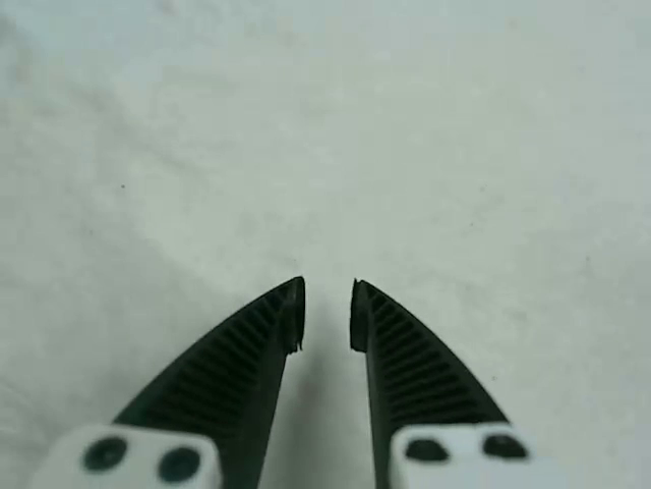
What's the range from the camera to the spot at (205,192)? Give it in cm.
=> 16 cm.
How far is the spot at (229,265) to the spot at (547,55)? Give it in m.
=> 0.13 m.
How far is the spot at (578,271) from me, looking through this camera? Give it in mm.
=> 145 mm.
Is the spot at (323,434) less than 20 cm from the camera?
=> Yes.
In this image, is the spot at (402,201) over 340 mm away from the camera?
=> No.
